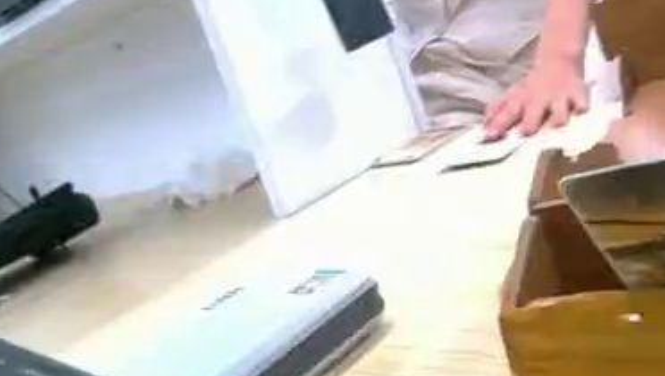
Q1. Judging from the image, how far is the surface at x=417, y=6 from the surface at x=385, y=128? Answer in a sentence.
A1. From the surface at x=417, y=6 to the surface at x=385, y=128 it is 14.8 in.

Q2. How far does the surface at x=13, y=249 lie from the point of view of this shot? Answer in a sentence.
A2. The camera sees the surface at x=13, y=249 at a depth of 31.6 in.

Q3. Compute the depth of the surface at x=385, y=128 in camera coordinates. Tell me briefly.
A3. The scene depth at the surface at x=385, y=128 is 27.6 in.

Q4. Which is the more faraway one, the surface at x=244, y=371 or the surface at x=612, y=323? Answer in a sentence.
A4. Ranking the surface at x=244, y=371 and the surface at x=612, y=323 by depth, the farther comes out as the surface at x=244, y=371.

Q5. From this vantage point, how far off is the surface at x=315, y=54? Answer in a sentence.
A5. From where the picture was taken, the surface at x=315, y=54 is about 25.8 in away.

